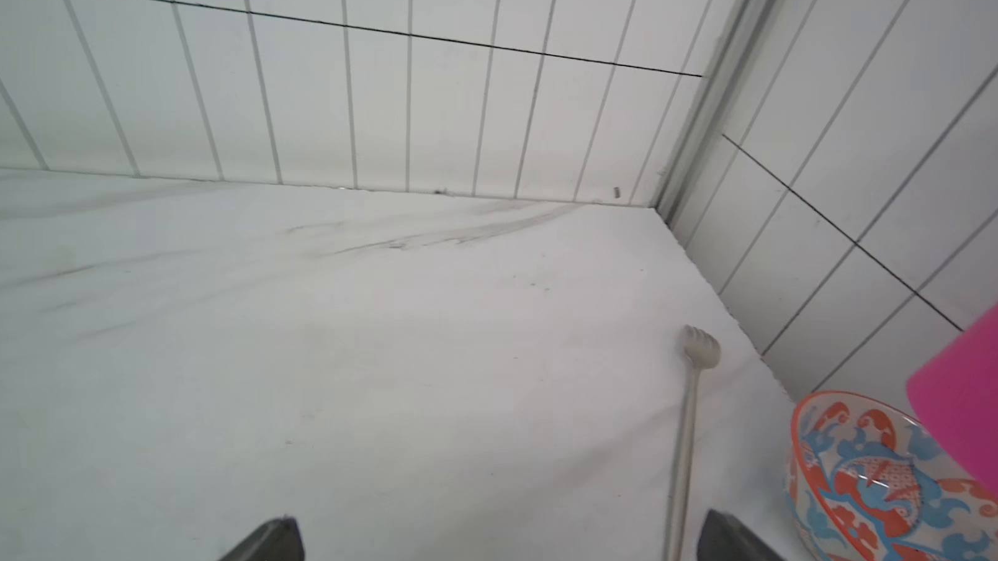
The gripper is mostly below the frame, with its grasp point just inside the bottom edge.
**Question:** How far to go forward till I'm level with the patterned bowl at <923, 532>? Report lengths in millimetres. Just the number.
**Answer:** 88

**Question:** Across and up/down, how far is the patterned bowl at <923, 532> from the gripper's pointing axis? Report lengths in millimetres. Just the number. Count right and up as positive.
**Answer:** [+224, -113]

